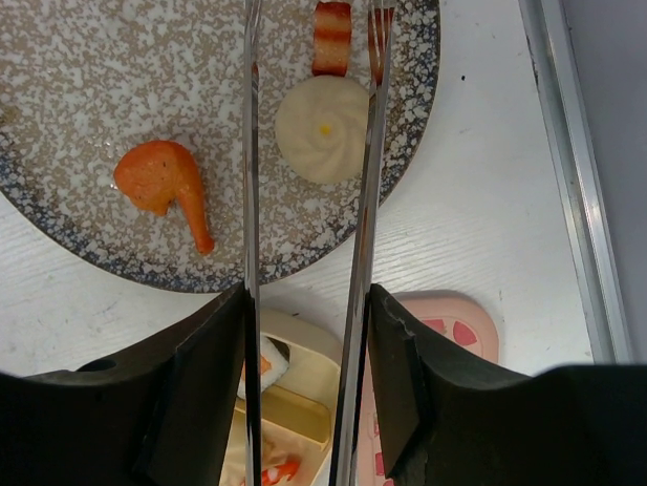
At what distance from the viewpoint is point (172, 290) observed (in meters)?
0.26

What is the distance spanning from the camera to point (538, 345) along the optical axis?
0.29 m

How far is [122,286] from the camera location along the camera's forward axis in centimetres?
28.0

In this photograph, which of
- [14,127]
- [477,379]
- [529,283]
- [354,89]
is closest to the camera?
[477,379]

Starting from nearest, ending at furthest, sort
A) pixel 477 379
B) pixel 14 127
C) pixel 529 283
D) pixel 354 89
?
pixel 477 379
pixel 354 89
pixel 14 127
pixel 529 283

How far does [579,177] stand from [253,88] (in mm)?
216

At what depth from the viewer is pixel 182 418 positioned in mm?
78

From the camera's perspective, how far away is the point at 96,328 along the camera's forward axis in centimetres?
28.8

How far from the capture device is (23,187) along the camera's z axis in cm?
24.5

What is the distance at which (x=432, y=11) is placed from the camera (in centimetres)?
21.9

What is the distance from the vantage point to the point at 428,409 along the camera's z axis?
63mm

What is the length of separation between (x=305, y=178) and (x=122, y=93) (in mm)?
120

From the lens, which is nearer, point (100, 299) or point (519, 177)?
point (519, 177)

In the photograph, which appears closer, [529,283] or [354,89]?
[354,89]

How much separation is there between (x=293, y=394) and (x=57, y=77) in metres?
0.25

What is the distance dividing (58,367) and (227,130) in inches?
8.45

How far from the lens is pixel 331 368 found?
292 millimetres

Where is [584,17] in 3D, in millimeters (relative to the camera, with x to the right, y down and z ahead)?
(160, -138, 249)

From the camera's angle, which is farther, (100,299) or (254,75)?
(100,299)

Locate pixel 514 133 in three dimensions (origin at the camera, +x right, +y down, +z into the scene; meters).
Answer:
(0.119, -0.068, 0.254)

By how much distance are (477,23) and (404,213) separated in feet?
0.39

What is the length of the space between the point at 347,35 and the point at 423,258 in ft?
0.47

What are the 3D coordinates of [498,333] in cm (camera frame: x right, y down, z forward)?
(12.4, 6.4, 28.7)
